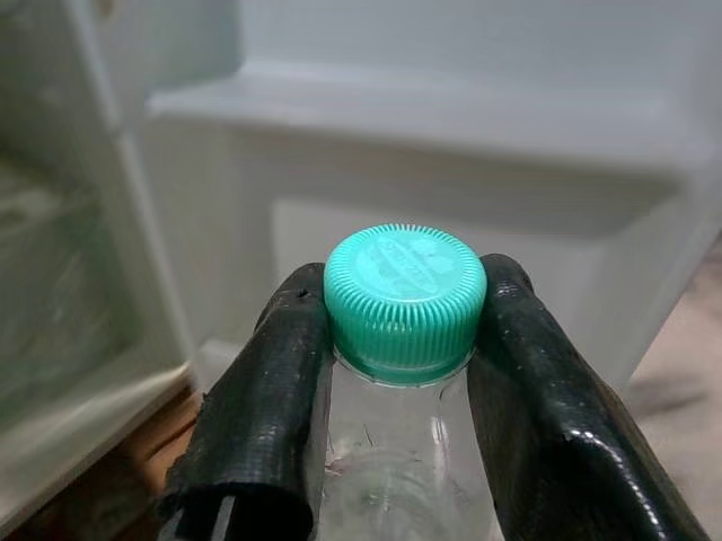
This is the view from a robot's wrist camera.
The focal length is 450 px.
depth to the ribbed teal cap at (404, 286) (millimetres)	79
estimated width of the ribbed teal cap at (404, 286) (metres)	0.028
